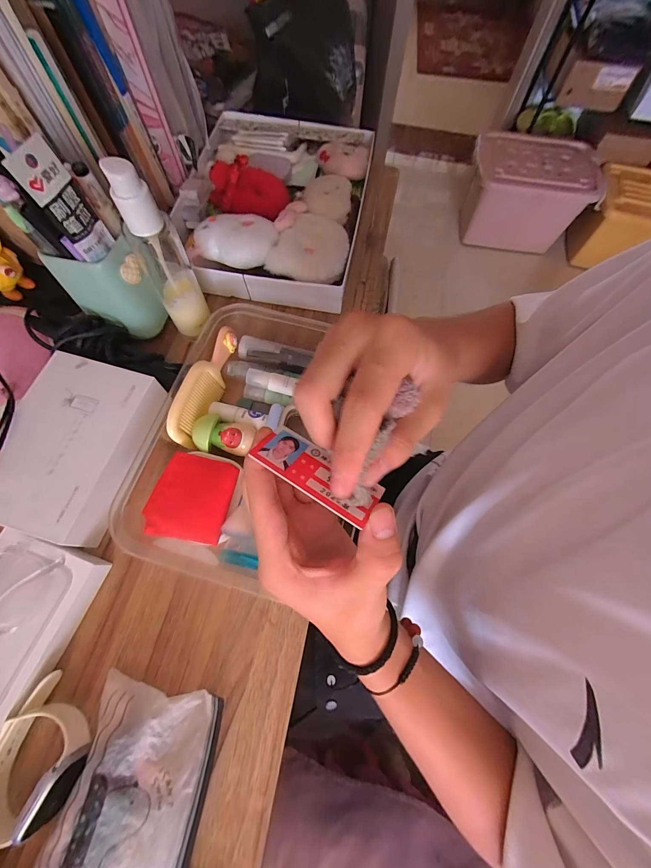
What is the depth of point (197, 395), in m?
0.335
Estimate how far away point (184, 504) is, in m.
0.292
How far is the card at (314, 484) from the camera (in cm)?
17.7
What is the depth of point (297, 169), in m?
0.405
